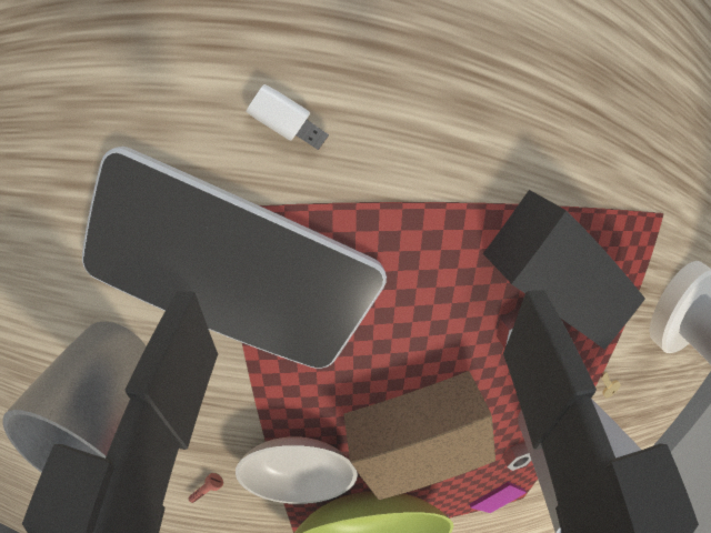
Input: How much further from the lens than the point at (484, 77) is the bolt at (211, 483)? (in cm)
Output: 10.1 centimeters.
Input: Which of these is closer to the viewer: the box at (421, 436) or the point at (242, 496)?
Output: The box at (421, 436).
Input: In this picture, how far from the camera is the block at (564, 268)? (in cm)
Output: 16.0 centimeters.
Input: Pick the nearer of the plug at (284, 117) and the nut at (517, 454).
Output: The plug.
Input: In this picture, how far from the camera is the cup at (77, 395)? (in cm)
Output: 12.5 centimeters.
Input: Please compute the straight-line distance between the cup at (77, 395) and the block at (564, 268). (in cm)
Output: 24.3 centimeters.
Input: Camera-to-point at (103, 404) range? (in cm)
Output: 13.4 centimeters.
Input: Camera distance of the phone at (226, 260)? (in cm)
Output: 16.6 centimeters.
